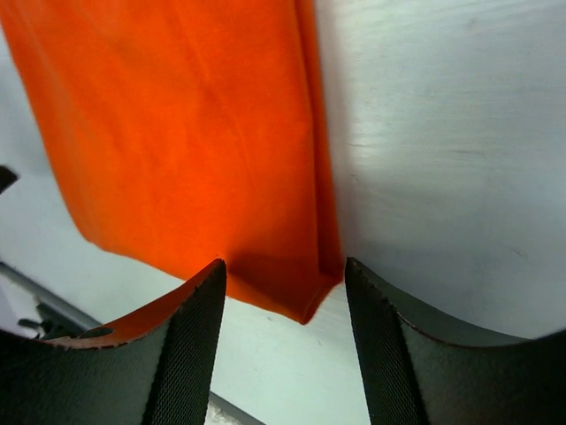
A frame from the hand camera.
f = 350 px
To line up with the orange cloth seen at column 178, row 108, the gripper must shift left.
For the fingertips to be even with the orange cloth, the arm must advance 5.4 centimeters.
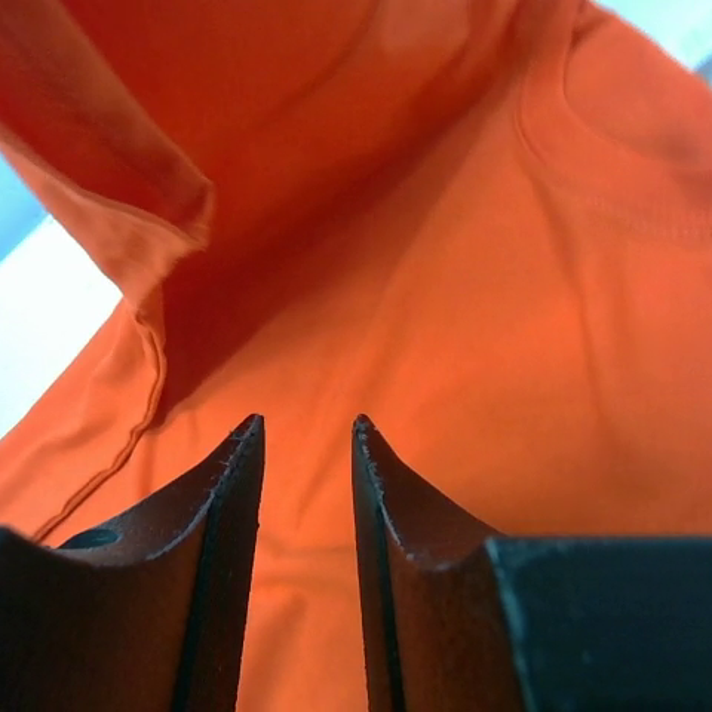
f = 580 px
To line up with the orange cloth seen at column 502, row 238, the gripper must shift right.
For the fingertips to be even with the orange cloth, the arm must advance 10.4 centimeters.
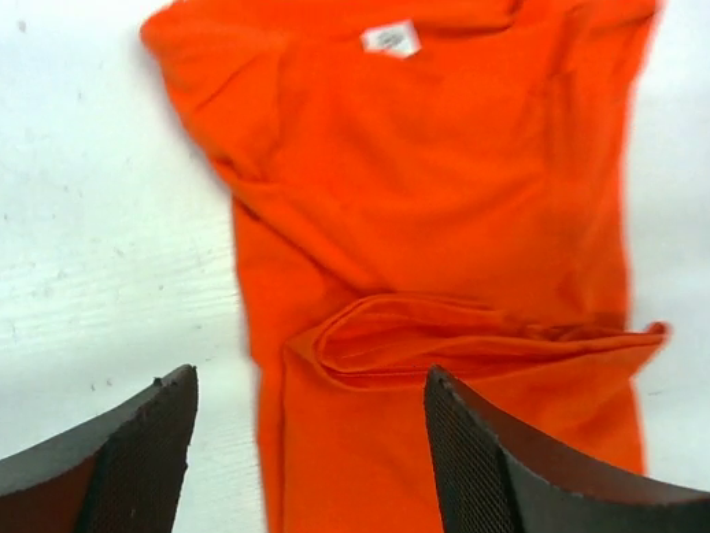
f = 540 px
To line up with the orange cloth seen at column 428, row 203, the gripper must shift right.
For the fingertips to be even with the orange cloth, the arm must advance 15.9 centimeters.
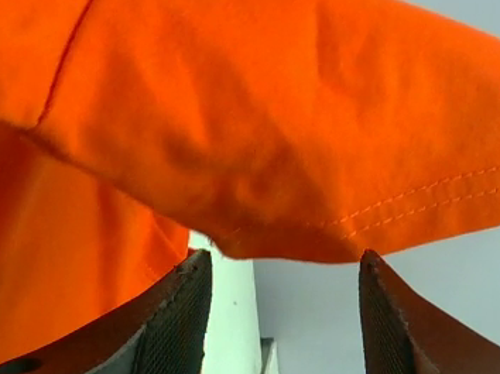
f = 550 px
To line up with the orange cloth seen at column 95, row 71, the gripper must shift left.
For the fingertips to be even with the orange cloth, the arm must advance 1.0 centimeters.
